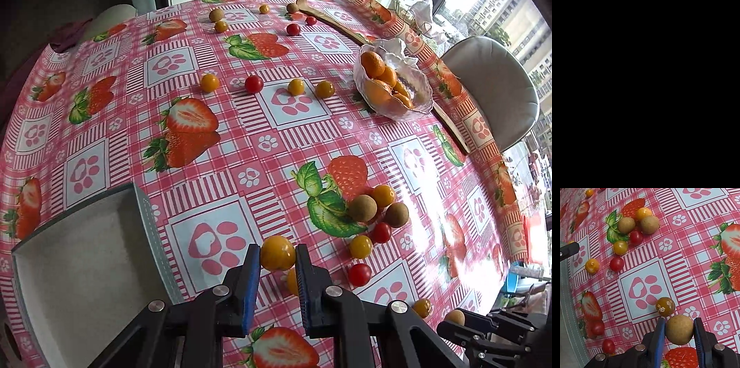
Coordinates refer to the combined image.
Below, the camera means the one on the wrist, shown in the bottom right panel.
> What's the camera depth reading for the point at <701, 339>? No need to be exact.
3 in.
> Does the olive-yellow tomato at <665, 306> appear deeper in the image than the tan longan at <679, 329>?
Yes.
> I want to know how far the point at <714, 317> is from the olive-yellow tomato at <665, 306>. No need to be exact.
2 in.
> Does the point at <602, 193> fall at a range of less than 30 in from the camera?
Yes.
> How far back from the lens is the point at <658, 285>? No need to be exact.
7 in.
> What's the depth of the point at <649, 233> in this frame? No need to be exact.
7 in.
